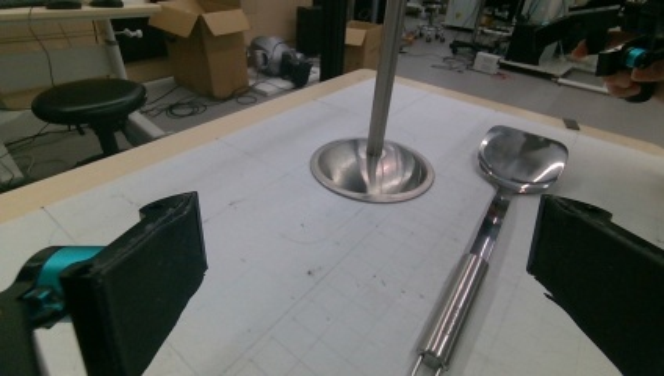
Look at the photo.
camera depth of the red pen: no red pen in view
